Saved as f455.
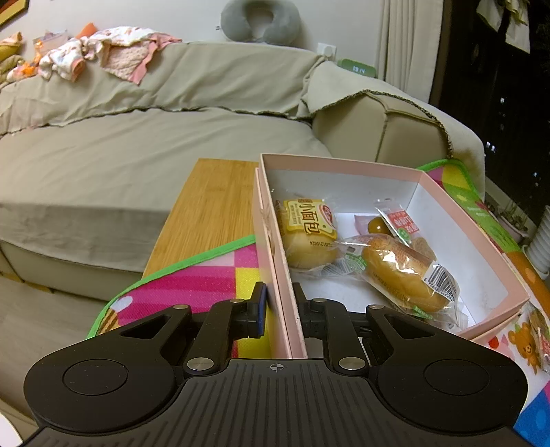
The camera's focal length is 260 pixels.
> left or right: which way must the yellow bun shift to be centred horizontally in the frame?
left
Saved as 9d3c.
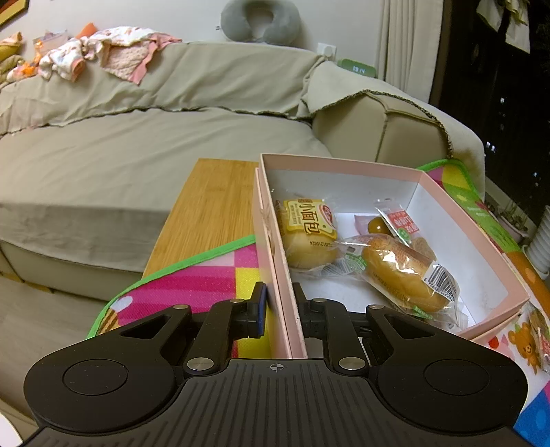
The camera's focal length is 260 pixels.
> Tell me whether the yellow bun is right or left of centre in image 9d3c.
right
